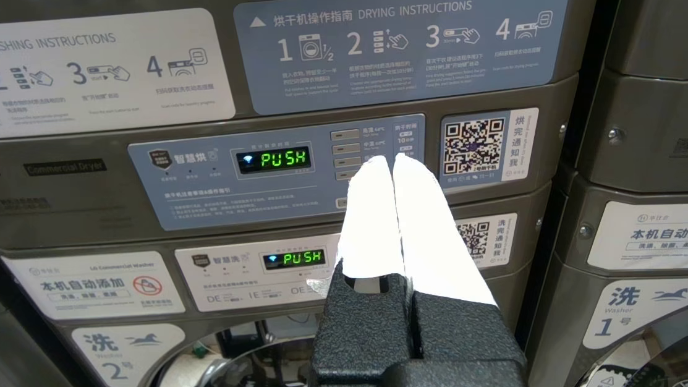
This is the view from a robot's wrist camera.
| proximity winner pixel <628, 117> vs pixel <483, 46> | Pixel <483, 46> |
| viewer distance to pixel <78, 199> | 42 cm |
| camera depth of pixel <157, 201> | 42 cm |
| nearer item, pixel <331, 214> vs pixel <31, 41> | Pixel <31, 41> |
| pixel <72, 138> camera depth | 38 cm |
